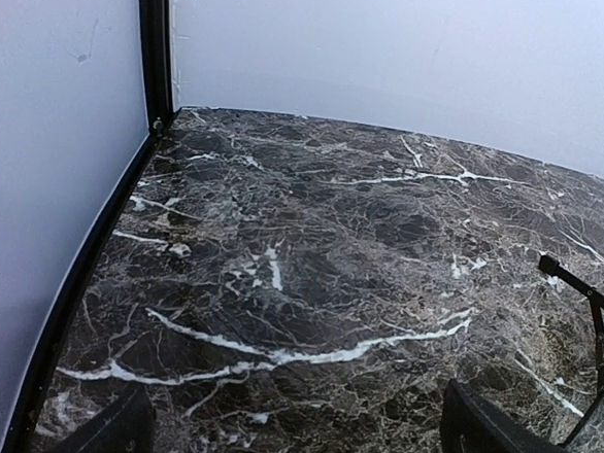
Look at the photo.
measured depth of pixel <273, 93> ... 0.445m
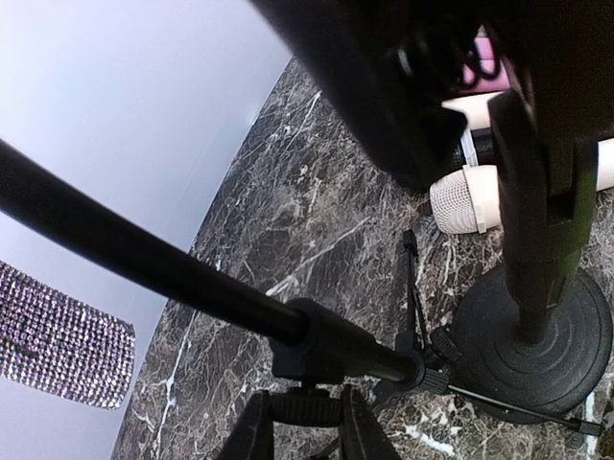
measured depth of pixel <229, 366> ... 0.309m
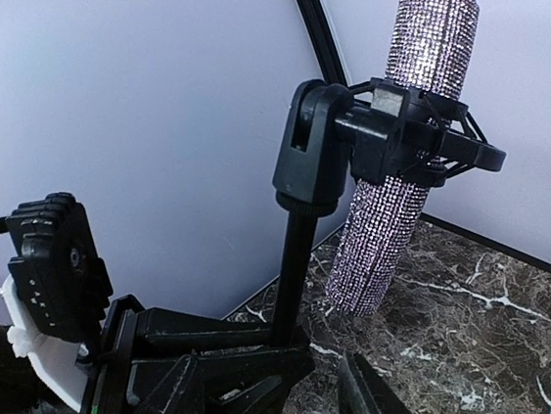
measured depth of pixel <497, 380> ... 0.321m
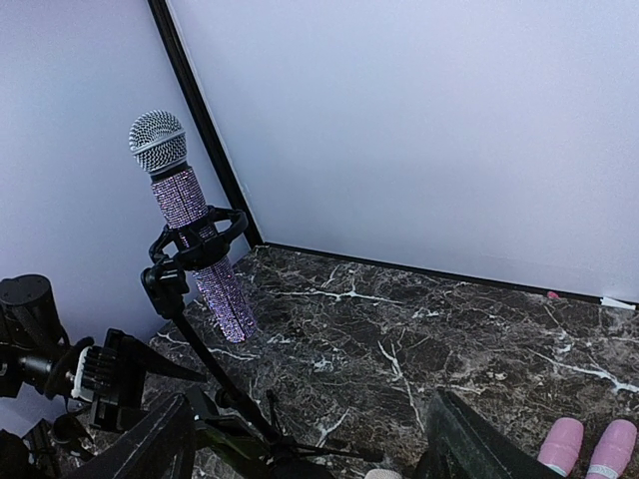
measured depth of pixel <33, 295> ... 0.244m
